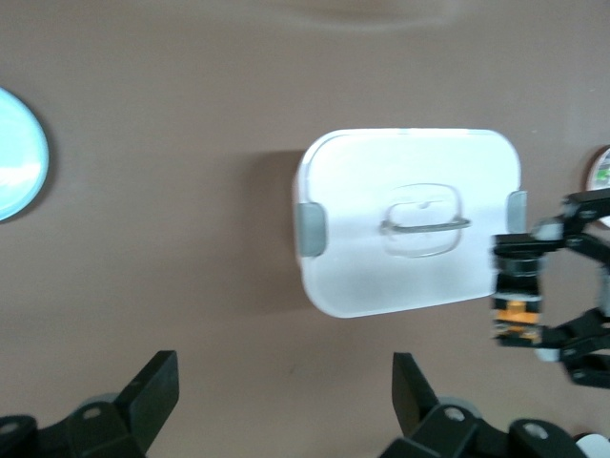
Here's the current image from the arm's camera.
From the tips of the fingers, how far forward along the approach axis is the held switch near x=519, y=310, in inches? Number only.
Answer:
3.4
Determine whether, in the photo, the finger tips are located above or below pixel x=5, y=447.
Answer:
above
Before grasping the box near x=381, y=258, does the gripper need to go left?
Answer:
no
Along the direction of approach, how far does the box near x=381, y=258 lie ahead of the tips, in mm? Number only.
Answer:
314
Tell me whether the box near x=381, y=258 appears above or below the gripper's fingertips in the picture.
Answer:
above
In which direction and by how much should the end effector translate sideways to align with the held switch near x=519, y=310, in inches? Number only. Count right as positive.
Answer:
+6.1
